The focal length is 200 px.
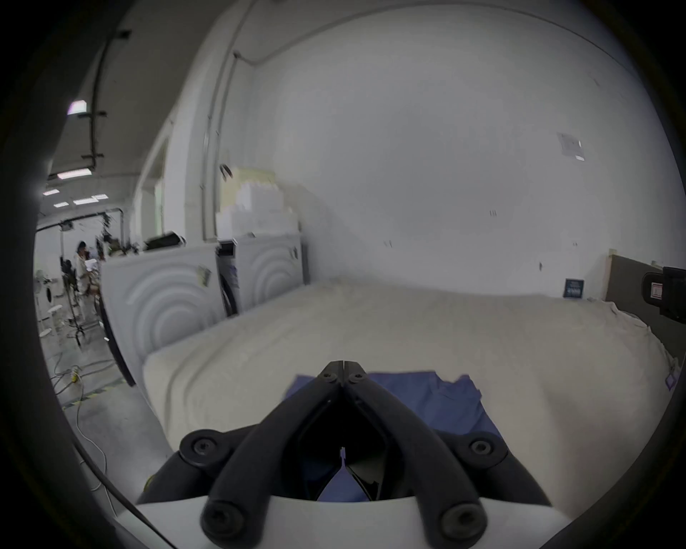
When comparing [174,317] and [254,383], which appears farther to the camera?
[174,317]

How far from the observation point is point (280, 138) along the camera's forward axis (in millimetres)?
1476

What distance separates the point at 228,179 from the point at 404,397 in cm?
151.7

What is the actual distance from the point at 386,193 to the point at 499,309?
3.001ft

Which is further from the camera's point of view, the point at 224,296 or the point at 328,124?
the point at 328,124

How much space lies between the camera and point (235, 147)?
1588 millimetres

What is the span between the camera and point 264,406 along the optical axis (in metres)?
0.346

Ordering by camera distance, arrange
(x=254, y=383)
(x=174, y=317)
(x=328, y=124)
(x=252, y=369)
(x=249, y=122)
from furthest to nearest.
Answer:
(x=249, y=122), (x=328, y=124), (x=174, y=317), (x=252, y=369), (x=254, y=383)

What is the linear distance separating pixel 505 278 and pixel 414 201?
0.719 m

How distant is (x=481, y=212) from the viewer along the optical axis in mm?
940

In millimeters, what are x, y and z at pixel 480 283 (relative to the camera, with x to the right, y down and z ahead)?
(806, 48, 1015)

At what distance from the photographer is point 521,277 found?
88.0 centimetres

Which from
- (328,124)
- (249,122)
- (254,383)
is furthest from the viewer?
(249,122)

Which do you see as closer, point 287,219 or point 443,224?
point 443,224

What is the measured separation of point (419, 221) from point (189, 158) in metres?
1.895

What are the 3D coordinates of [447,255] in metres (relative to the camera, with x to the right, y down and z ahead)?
(0.611, -0.116, 1.085)

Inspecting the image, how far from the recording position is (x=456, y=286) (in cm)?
109.2

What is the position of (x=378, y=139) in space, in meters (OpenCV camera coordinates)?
(0.230, -0.881, 1.118)

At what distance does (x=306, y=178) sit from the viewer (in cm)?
143.4

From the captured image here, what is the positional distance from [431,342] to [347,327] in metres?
0.288

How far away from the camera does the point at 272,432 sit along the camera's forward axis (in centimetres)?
5.0

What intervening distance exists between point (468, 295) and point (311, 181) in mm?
1314

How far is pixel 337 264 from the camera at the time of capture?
4.777 feet
